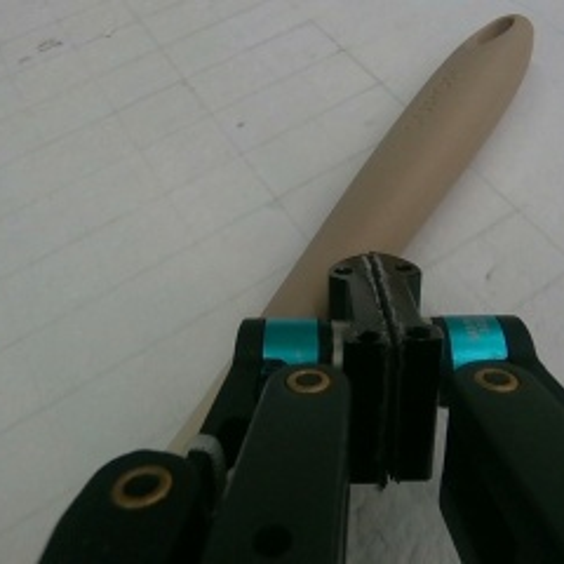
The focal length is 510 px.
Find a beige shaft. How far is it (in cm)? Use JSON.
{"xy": [435, 135], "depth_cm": 11.3}
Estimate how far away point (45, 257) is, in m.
0.131
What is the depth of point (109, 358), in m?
0.116
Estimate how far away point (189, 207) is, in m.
0.135
